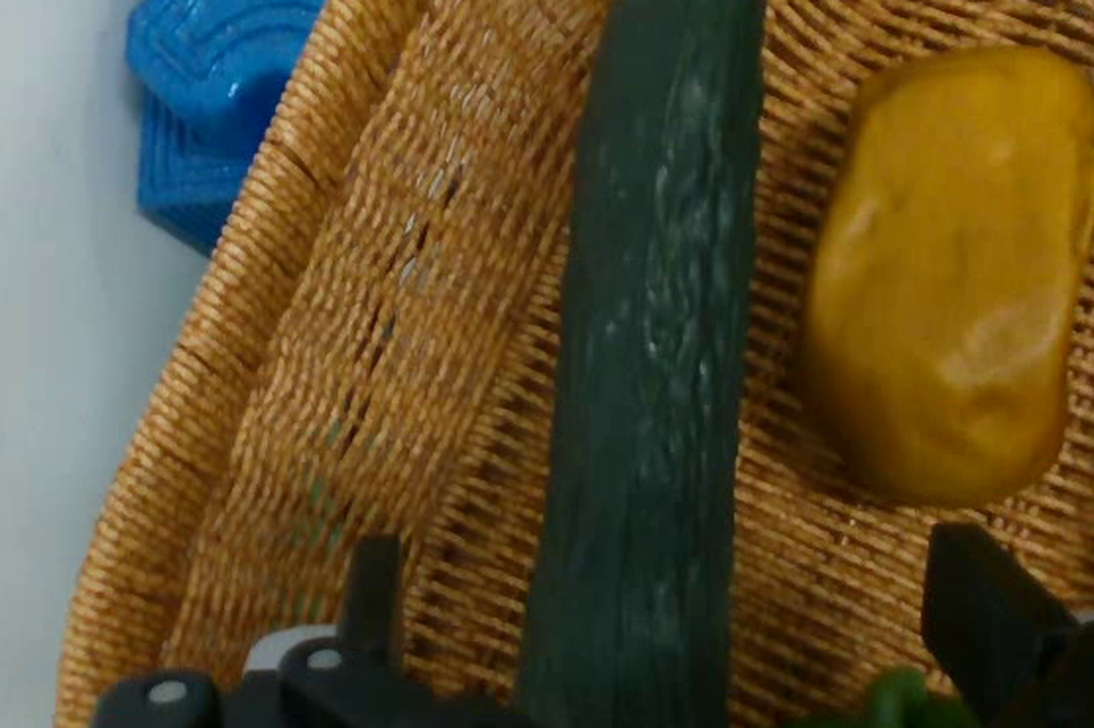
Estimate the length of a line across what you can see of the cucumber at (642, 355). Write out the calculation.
Real size ≈ 3.3 cm
Endpoints: (561, 351), (741, 360)
Apparent size = √((741 - 561)² + (360 - 351)²) = 180 px
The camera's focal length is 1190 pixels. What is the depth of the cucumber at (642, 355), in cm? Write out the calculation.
Distance from the camera = focal length · real size / apparent size = 1190 · 3.3 / 180 = 21.8 cm
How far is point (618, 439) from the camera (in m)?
0.210
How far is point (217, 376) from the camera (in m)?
0.254
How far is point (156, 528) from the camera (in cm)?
25.4
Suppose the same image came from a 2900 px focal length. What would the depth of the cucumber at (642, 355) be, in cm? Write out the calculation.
Distance from the camera = focal length · real size / apparent size = 2900 · 3.3 / 180 = 53.2 cm
